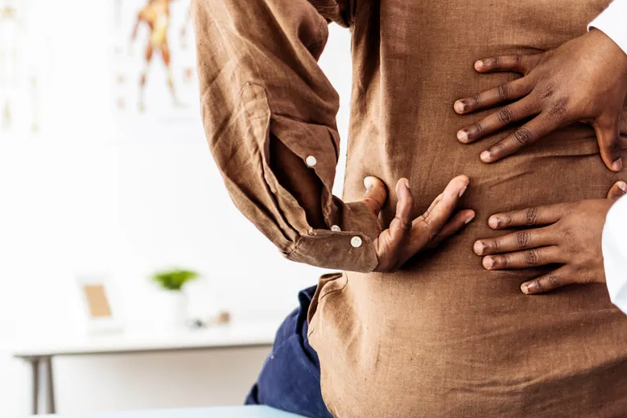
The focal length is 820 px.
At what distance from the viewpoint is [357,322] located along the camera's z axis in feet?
3.40

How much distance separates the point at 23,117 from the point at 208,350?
1118 millimetres

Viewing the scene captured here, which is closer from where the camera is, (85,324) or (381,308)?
(381,308)

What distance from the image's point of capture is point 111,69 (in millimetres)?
3125

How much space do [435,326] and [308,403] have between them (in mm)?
304

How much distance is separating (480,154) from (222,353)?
2.34 metres

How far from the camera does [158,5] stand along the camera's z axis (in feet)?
10.3

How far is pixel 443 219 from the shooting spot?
35.3 inches

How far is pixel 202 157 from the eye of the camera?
10.4 feet

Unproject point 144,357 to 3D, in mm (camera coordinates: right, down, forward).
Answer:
(-632, 556, 3082)

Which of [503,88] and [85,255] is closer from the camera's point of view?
[503,88]

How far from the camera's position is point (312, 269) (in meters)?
3.18

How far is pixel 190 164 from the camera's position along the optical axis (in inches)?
124

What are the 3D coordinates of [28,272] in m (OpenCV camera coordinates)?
(-1.07, 0.24, 3.08)

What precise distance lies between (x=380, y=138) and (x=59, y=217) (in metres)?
2.38

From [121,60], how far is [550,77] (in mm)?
2450

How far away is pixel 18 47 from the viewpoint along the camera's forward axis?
3.09 m

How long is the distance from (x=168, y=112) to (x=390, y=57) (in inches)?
91.8

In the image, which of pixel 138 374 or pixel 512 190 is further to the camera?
pixel 138 374

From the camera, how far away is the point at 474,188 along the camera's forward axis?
0.93 m

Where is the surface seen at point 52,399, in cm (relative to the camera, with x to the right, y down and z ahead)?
(-85, 62, 271)
